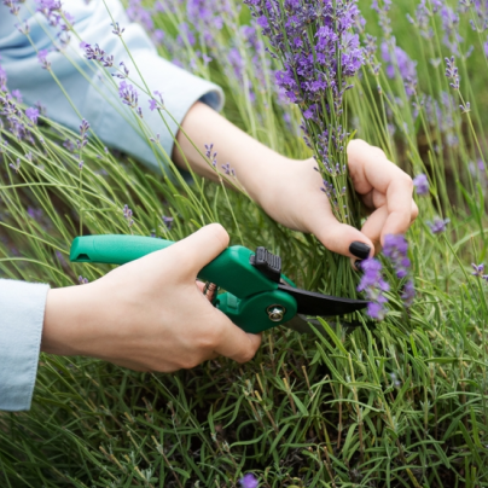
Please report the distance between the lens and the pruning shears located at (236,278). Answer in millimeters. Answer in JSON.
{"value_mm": 668}
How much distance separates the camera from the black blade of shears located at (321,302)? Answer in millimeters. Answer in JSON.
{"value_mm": 675}
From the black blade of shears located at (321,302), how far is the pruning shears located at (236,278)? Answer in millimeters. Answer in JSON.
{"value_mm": 59}
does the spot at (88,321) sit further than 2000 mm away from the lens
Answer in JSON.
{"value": false}
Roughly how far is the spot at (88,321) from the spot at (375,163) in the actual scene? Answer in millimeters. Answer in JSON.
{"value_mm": 215}
